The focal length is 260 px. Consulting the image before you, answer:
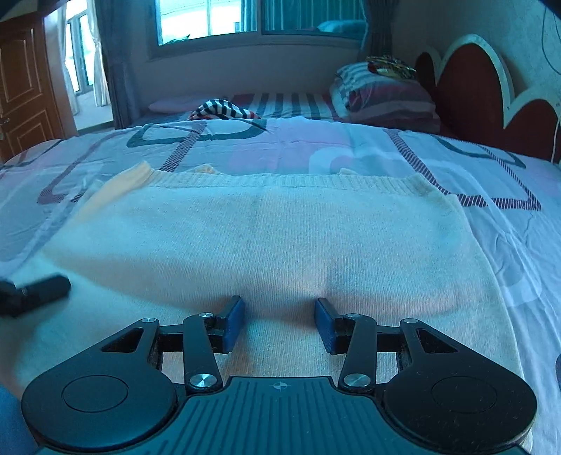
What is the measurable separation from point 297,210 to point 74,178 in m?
0.361

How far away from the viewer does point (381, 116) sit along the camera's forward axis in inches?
43.17

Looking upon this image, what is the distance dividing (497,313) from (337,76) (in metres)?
1.746

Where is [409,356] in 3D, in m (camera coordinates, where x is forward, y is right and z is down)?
(0.065, 0.038, 0.034)

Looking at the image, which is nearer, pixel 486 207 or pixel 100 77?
pixel 486 207

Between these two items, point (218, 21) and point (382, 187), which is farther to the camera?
point (218, 21)

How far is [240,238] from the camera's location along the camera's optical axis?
0.619 feet

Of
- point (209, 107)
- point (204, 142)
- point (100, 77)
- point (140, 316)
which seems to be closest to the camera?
point (140, 316)

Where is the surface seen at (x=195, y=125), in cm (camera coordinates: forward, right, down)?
(41.5, -15.0, -20.7)

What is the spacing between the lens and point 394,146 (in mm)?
355

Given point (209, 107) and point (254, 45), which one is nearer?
point (209, 107)

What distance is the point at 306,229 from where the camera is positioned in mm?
195

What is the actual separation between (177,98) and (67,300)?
72.81 inches

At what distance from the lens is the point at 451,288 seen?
15.5 centimetres

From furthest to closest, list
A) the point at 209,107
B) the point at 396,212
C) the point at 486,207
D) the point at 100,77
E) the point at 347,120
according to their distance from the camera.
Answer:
1. the point at 100,77
2. the point at 347,120
3. the point at 209,107
4. the point at 486,207
5. the point at 396,212

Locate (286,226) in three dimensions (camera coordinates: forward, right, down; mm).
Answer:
(198, 4, -11)

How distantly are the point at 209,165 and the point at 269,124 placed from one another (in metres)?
0.167

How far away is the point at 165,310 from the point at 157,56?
212.2 cm

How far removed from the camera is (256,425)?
4.3cm

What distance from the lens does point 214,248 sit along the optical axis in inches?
7.13

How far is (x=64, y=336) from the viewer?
0.126 metres

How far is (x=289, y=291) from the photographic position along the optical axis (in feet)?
0.510

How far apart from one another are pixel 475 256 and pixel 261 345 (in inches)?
7.06
